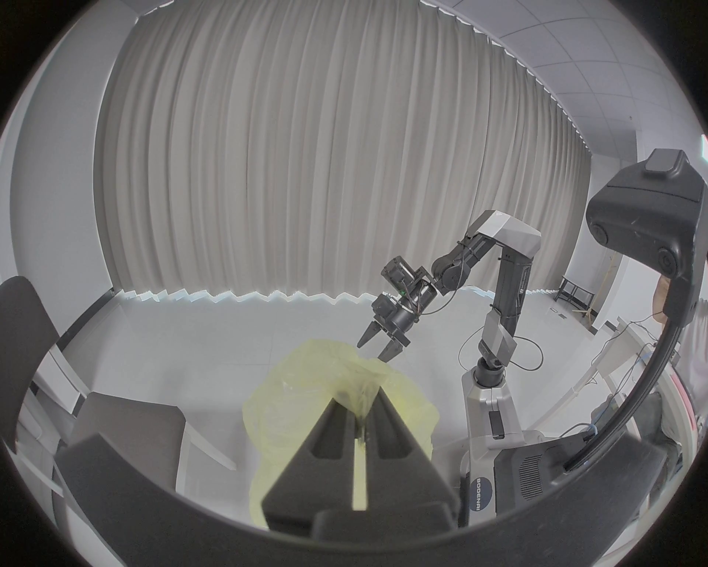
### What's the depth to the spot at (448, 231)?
1.47 meters

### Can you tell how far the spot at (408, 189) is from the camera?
1.29 meters

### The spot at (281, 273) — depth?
1.43 meters

